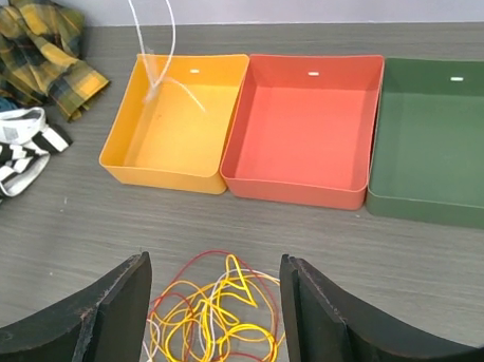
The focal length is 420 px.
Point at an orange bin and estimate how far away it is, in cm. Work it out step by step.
Location: (300, 138)
Edges: (290, 202), (310, 57)
Size in the image = sqrt((310 - 290)^2 + (202 - 57)^2) = 146 px
Physical size: about 20.6 cm
Depth = focal length * physical size / size in the image = 420 * 20.6 / 146 = 59.3 cm
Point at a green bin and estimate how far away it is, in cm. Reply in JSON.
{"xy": [460, 155], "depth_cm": 52.4}
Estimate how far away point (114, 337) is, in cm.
10.1
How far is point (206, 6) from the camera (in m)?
0.696
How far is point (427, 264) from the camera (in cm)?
48.4
